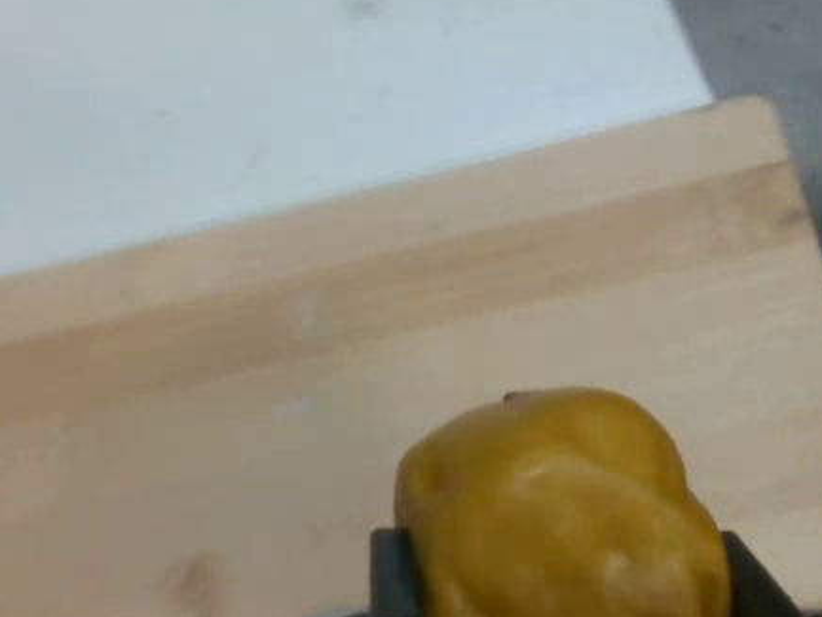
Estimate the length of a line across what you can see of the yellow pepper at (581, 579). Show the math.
Physical size ≈ 4.0 cm
Opposite edges: (427, 589), (726, 570)
Size in pixels = √((726 - 427)² + (589 - 570)²) = 300 px
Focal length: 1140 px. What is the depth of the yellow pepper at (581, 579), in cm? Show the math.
Distance from the camera = focal length · physical size / size in pixels = 1140 · 4.0 / 300 = 15.2 cm
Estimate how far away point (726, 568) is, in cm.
15.6
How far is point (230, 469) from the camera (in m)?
0.328
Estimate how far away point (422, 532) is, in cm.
16.3
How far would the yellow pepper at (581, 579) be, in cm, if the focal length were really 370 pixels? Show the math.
Distance from the camera = focal length · physical size / size in pixels = 370 · 4.0 / 300 = 4.9 cm
